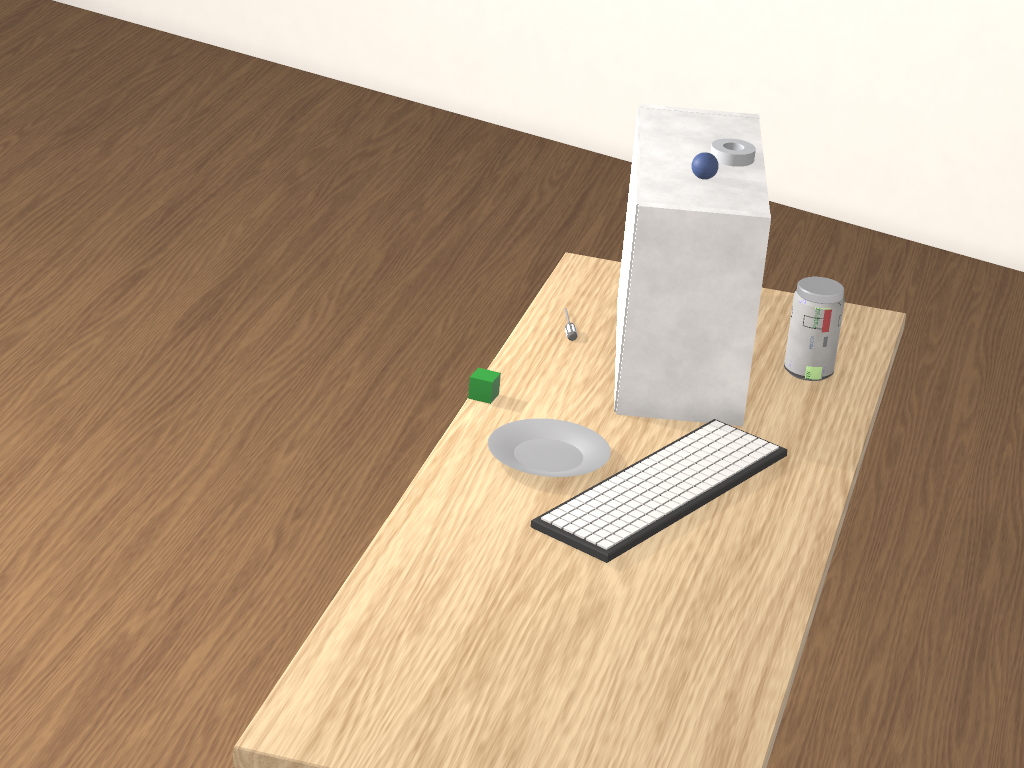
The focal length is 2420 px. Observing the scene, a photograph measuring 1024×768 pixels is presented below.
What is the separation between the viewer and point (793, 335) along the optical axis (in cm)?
371.7

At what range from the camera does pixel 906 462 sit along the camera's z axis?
497.5cm

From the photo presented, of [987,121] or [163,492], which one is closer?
[163,492]

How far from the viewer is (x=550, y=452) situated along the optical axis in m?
3.45

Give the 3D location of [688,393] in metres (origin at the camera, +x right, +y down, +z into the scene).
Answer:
(0.260, 0.014, 3.561)

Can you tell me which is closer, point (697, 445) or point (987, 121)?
point (697, 445)

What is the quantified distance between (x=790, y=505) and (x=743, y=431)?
0.20 meters

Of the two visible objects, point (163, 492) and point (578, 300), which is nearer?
point (578, 300)

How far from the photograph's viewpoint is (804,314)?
12.100 feet

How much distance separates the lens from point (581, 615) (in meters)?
3.07

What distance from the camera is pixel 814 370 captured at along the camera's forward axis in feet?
12.21

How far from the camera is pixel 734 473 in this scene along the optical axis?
3.41 m

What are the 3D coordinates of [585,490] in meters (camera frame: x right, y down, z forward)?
(0.101, 0.147, 3.339)

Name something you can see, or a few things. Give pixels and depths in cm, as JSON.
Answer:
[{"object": "block", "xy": [484, 385], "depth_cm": 357.4}, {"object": "plate", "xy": [549, 447], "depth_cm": 346.5}]

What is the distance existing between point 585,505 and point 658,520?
4.00 inches

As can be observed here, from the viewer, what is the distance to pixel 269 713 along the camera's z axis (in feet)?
9.27

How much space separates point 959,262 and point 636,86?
976 mm

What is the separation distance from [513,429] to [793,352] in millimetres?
506
